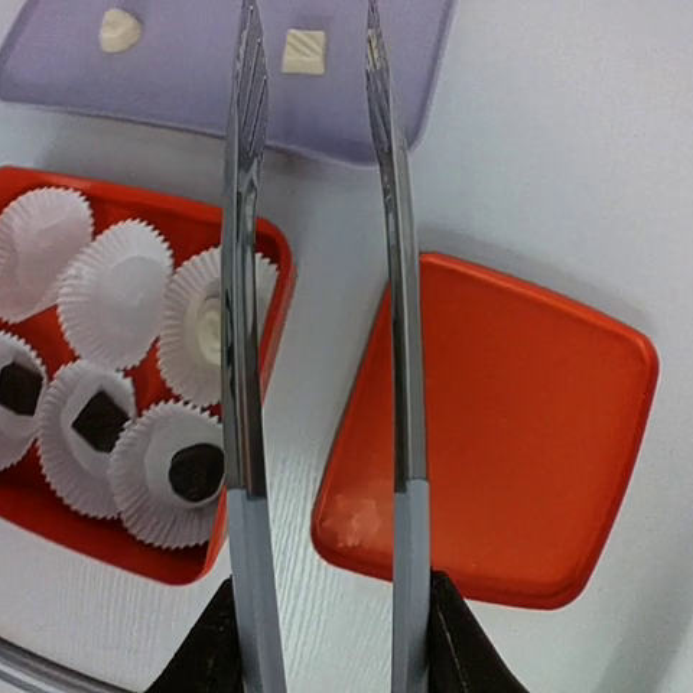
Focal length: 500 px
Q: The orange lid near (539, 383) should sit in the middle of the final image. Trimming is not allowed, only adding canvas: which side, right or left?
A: Right
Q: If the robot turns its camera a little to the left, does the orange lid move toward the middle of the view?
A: No
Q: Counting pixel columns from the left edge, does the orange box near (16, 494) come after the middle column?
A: No
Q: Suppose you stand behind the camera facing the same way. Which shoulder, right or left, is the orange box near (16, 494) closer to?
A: Left
